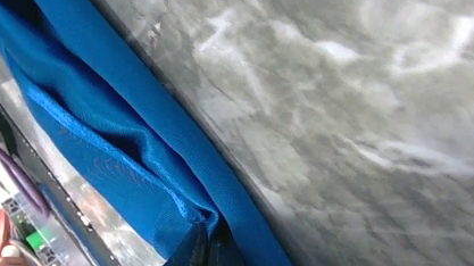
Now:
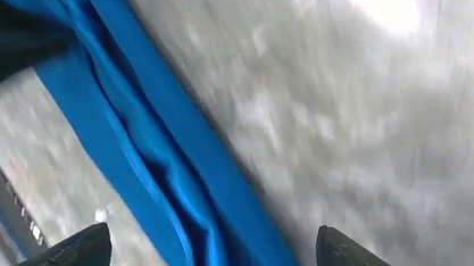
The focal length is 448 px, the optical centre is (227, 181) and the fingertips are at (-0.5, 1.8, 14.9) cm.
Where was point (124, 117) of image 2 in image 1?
[53, 89]
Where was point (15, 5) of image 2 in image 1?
out of view
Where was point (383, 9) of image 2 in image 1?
out of view
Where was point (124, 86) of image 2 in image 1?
[43, 52]
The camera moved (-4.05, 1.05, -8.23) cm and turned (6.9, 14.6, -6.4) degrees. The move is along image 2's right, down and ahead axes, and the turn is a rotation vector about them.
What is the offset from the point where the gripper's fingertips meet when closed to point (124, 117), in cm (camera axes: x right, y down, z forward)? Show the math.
In image 1: (53, 89)
Lens distortion: small
Without the rotation = (53, 89) rotated by (-6.9, -14.6, 6.4) degrees = (-80, 107)
Parallax in x = -80 - 124 = -204 px
Pixels from centre = -80 - 227 = -307 px
Depth = (focal length · move right - pixels from centre · move ahead) / parallax = (448 · (-4.05) - (-307) · (-8.23)) / (-204) = (-1814.4 - 2526.61) / (-204) = -4341.01 / (-204) = 21.3 cm
Right of the camera = (x - centre x) · depth / focal length = (124 - 227) · 21.3 / 448 = -4.9 cm
Down from the camera = (y - centre y) · depth / focal length = (117 - 181) · 21.3 / 448 = -3.0 cm
From the fingertips = (right, down, depth) - fingertips = (-4.9, -3.0, 21.3) - (-0.5, 1.8, 14.9) = (-4.4, -4.8, 6.4) cm
If I closed now, would that point be between the fingertips? no
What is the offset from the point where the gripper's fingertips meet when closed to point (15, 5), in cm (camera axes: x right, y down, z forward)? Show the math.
In image 1: out of view, so can't triangulate
Depth by eye ≈ 22.7 cm
Right of the camera ≈ -10.9 cm
Down from the camera ≈ -9.0 cm
From the fingertips = (right, down, depth) - fingertips = (-10.9, -9.0, 22.7) - (-0.5, 1.8, 14.9) = (-10.4, -10.8, 7.8) cm
If I closed now, would that point be between the fingertips? no
